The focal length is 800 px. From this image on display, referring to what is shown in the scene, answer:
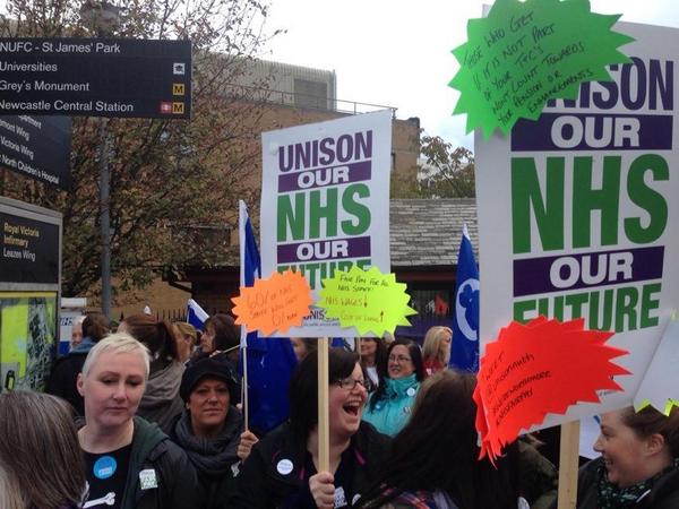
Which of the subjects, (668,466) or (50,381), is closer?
(668,466)

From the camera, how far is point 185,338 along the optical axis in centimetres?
677

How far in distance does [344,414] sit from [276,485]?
1.50 ft

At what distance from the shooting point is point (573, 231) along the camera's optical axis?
2207 mm

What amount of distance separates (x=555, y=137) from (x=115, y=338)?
6.60ft

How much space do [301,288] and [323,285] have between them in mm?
107

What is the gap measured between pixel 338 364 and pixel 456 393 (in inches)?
45.2

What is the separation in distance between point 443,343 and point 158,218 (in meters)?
6.82

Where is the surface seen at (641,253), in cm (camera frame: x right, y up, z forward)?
(86, 0, 227)

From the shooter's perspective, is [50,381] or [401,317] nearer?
[401,317]

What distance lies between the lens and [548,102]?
2.17 meters

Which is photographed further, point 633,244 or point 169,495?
point 169,495

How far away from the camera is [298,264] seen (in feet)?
13.1

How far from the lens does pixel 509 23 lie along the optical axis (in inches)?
80.4

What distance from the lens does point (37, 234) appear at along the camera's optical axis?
542 cm

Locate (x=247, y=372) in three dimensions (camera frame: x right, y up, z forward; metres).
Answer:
(-0.57, -0.73, 4.91)

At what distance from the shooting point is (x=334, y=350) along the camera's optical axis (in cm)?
380

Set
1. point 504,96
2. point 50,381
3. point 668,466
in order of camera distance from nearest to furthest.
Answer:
point 504,96, point 668,466, point 50,381

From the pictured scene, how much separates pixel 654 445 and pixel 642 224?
80 cm

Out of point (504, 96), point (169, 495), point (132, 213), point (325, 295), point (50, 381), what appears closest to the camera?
point (504, 96)

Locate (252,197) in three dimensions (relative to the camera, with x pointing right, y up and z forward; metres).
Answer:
(-1.50, 0.99, 13.88)

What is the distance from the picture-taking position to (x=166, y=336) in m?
5.39

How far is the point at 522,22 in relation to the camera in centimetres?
204
